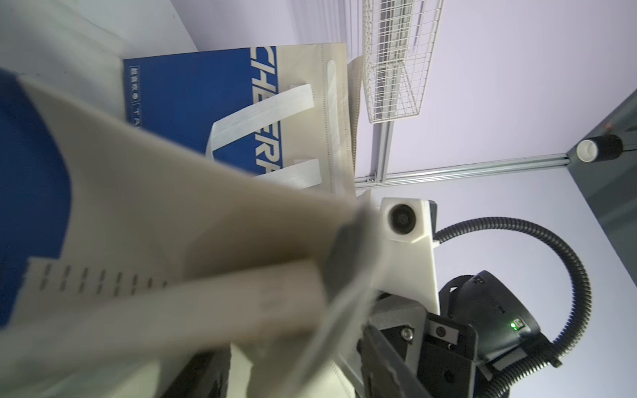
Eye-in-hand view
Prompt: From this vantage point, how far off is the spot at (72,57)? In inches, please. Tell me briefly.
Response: 9.1 inches.

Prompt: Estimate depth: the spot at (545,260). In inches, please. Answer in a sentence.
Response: It's roughly 29.3 inches from the lens.

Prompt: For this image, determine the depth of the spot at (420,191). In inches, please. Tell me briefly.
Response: 34.6 inches or so.

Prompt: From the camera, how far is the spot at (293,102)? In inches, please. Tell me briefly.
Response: Roughly 11.0 inches from the viewpoint.

